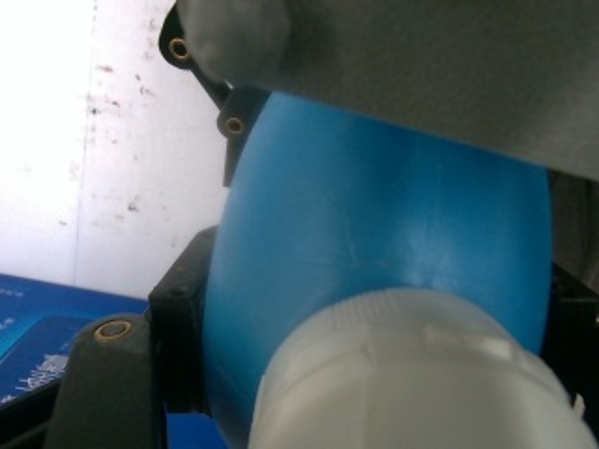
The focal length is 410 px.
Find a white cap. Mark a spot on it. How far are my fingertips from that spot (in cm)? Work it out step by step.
Where the fingertips would meet: at (347, 248), depth: about 11.2 cm
White cap: at (418, 375), depth: about 4.8 cm
Ahead = object depth - fingertip depth = 4.8 - 11.2 = -6.4 cm
Right of the fingertips: about 0.2 cm
Down from the fingertips: about 1.1 cm
Straight-line distance = sqrt(ahead^2 + right^2 + down^2) = sqrt((-6.4)^2 + 0.2^2 + 1.1^2) = 6.5 cm
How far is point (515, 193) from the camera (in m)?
0.07
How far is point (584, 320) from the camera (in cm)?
7.6
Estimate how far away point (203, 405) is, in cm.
8.0
